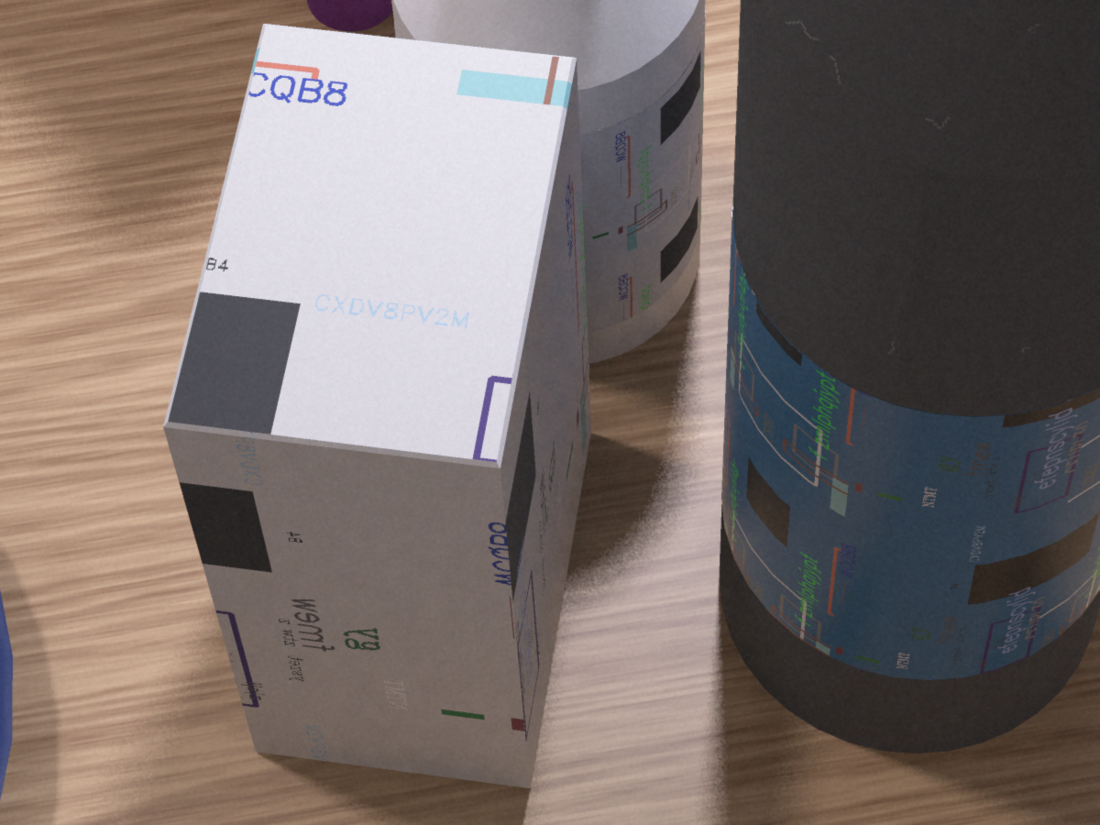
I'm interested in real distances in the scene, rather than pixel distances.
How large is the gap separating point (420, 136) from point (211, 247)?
4.7 centimetres

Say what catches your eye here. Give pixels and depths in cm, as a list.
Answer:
- box (391,399): 57.5 cm

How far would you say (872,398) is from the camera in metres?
0.570

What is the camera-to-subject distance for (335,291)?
587 mm

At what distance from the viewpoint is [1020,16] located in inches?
19.05

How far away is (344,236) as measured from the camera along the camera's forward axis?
0.593m

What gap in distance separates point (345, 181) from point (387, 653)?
106 mm

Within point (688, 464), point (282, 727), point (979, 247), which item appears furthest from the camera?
point (688, 464)

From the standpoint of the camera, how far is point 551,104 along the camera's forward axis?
606 mm

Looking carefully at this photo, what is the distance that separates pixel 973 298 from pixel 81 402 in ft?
0.952

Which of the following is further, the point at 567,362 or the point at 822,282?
the point at 567,362

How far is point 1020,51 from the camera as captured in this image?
487 millimetres

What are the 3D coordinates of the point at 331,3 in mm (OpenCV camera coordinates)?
(-56, -105, 796)

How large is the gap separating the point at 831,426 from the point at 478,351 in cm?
6.9

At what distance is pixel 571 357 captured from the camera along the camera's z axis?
26.57 inches

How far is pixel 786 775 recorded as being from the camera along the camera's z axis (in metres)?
0.700

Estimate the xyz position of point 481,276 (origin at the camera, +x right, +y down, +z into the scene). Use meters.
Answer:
(-0.013, -0.026, 0.587)

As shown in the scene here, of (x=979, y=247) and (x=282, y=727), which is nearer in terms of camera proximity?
(x=979, y=247)
